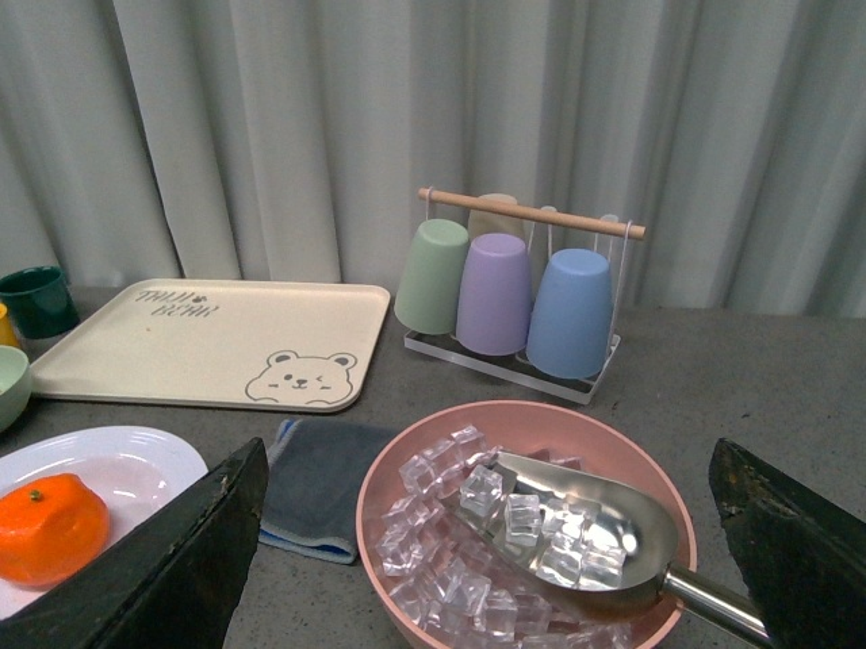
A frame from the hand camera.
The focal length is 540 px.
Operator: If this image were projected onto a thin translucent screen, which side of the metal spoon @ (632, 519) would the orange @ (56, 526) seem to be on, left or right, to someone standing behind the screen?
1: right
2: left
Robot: 1
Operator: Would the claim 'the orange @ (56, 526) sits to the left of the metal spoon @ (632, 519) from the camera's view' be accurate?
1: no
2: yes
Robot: 2
